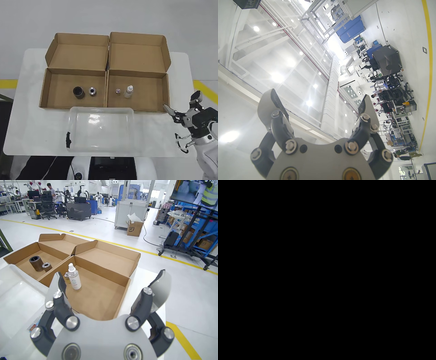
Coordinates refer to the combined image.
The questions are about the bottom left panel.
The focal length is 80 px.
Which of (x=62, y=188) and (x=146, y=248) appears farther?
(x=62, y=188)

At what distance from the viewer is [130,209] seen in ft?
7.848

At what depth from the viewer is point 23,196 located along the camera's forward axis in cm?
362.0

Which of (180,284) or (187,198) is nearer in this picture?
(180,284)

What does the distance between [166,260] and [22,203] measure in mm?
6934

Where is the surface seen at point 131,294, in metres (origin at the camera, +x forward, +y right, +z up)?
(0.377, 0.116, -0.130)

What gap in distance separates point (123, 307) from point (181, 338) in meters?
0.948

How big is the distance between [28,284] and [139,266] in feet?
4.830

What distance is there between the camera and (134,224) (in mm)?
2309

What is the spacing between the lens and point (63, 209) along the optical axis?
3910 millimetres

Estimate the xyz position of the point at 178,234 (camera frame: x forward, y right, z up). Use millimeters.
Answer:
(1589, 1502, 673)

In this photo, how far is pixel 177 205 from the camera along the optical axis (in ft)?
10.570

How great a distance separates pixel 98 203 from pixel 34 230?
13.465ft

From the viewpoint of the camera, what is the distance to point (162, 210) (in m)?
3.521

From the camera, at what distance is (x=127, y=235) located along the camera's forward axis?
100.55 inches

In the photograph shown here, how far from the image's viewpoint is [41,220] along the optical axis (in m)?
3.410

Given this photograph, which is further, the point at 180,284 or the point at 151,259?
the point at 151,259
